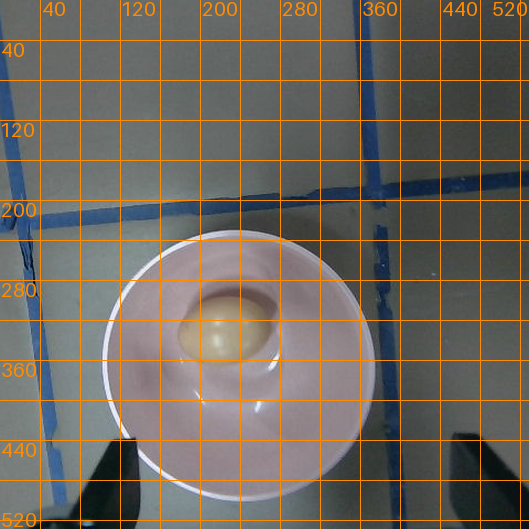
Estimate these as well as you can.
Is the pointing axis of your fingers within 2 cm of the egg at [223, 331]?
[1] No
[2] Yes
[1]
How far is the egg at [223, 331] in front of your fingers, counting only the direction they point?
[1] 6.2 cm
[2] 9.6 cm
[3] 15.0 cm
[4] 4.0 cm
[3]
